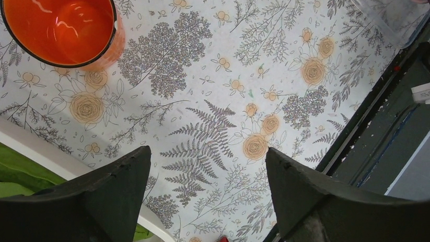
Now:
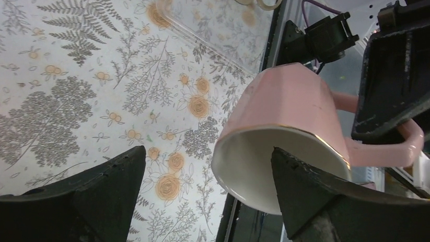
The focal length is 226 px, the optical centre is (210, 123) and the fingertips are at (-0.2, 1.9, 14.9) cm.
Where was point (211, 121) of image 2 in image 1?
[321, 91]
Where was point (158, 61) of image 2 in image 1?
[283, 9]
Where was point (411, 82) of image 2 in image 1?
out of view
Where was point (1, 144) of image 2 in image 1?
[128, 66]
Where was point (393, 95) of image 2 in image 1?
out of view
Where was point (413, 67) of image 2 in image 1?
out of view
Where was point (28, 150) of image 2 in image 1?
[147, 77]
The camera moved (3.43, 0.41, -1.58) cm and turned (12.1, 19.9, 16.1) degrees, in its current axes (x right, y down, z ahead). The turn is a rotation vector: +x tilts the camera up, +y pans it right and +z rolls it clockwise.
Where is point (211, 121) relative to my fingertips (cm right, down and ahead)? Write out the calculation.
In image 1: (321, 91)
Lens distortion: small, but the parallax is too slight for a reliable depth
Depth: about 41.3 cm
Right of the camera = (x - centre x) * depth / focal length = (211 - 210) * 41.3 / 226 = 0.2 cm
Down from the camera = (y - centre y) * depth / focal length = (121 - 123) * 41.3 / 226 = -0.4 cm
Offset = (right, down, depth) - fingertips = (0.2, -0.4, 41.3) - (-0.2, 1.9, 14.9) = (0.4, -2.3, 26.4) cm
Between the fingers? no
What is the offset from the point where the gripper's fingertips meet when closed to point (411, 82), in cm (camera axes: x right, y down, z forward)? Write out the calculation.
In image 1: out of view, so can't triangulate
Depth: about 13.4 cm
Right of the camera: about 12.1 cm
Down from the camera: about -2.5 cm
Offset = (right, down, depth) - fingertips = (12.1, -2.5, 13.4) - (-0.2, 1.9, 14.9) = (12.3, -4.4, -1.5) cm
Between the fingers? no
